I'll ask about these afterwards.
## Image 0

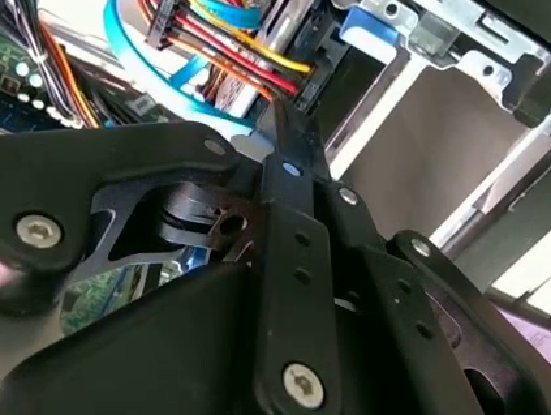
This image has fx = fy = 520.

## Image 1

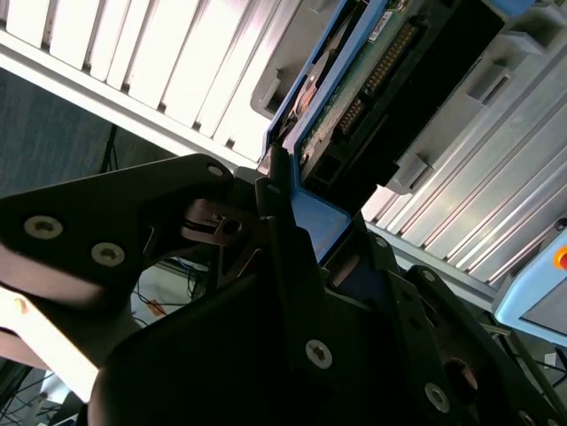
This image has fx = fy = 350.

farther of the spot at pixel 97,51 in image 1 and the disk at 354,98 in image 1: The spot at pixel 97,51 in image 1.
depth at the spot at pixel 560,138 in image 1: 0.38 meters.
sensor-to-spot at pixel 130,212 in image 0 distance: 0.10 meters.
